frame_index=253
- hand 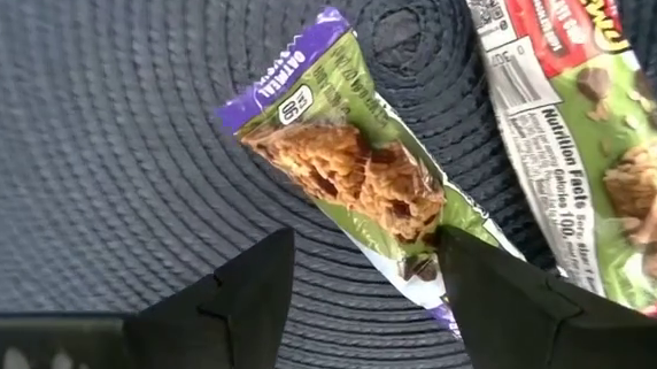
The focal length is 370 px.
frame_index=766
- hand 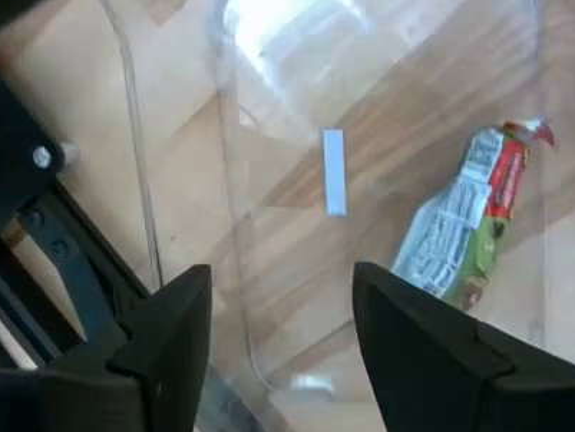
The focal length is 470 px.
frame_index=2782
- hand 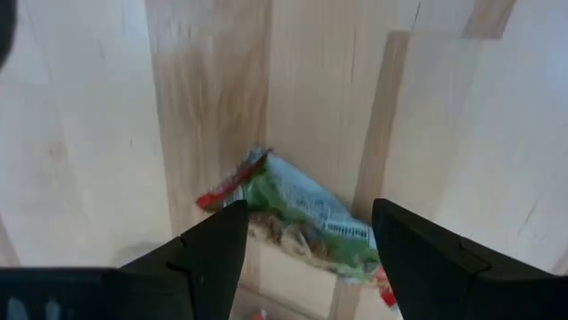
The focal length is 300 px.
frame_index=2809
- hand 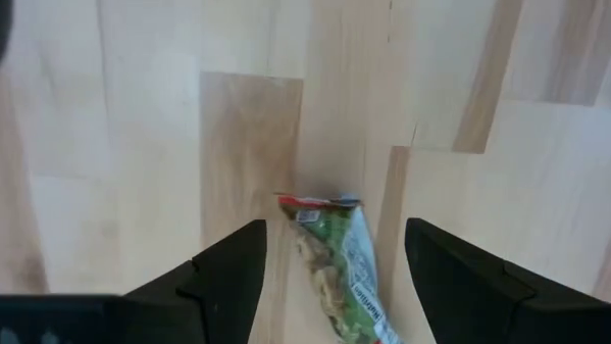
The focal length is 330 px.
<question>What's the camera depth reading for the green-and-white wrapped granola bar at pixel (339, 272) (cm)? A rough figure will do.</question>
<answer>14 cm</answer>
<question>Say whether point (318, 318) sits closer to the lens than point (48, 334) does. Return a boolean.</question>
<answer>false</answer>
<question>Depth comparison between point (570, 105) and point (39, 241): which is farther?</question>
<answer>point (39, 241)</answer>
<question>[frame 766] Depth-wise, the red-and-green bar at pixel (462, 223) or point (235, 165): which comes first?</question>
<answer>the red-and-green bar at pixel (462, 223)</answer>
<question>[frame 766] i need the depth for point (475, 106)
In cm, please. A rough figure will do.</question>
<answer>22 cm</answer>
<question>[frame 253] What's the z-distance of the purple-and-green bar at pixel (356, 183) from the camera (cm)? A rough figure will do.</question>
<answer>10 cm</answer>
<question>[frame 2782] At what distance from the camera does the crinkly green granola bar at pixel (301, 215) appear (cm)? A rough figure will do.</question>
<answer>13 cm</answer>
